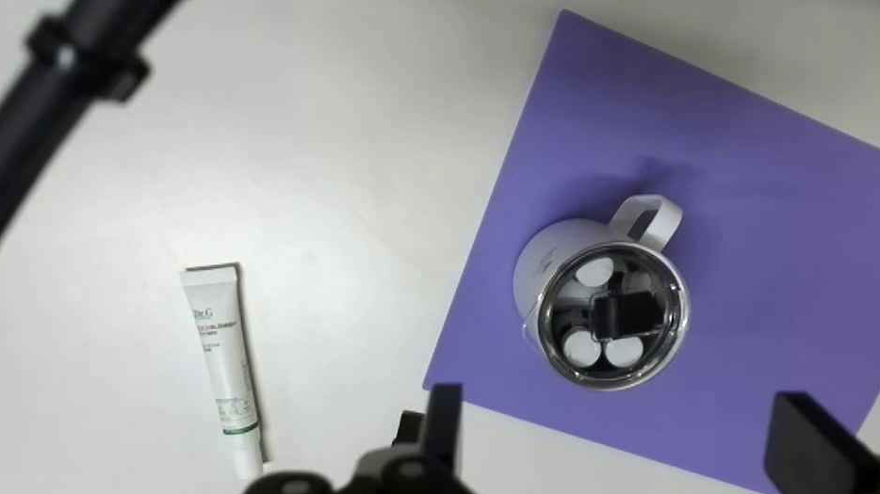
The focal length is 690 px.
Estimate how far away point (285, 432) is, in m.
0.483
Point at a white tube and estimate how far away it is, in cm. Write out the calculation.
Pixel: (217, 357)
Edges: (209, 266), (242, 479)
Apparent size = √((242 − 209)² + (479 − 266)²) = 216 px
Physical size ≈ 14.4 cm
Distance from the camera = focal length × physical size ÷ apparent size = 690 × 14.4 ÷ 216 = 46.0 cm
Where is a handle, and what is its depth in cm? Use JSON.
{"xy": [664, 227], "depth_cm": 38.4}
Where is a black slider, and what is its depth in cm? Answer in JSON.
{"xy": [630, 313], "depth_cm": 38.7}
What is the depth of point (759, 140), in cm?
45.7
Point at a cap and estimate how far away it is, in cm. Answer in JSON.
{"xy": [249, 459], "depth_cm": 46.8}
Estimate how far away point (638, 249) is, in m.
0.372
